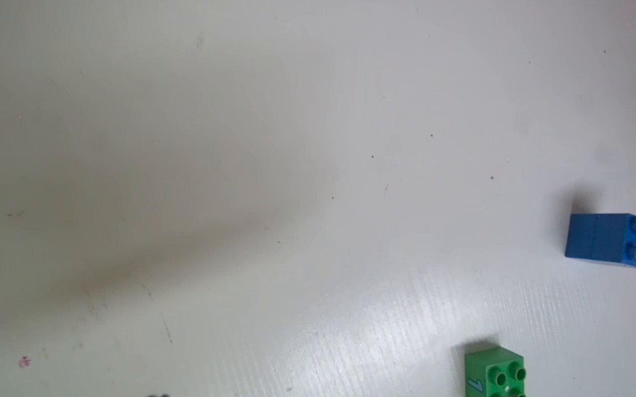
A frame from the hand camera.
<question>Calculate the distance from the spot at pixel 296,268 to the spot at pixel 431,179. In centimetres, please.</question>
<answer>10.1 centimeters</answer>
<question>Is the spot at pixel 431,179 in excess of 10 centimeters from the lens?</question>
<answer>Yes</answer>
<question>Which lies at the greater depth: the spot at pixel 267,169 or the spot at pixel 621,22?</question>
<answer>The spot at pixel 621,22</answer>
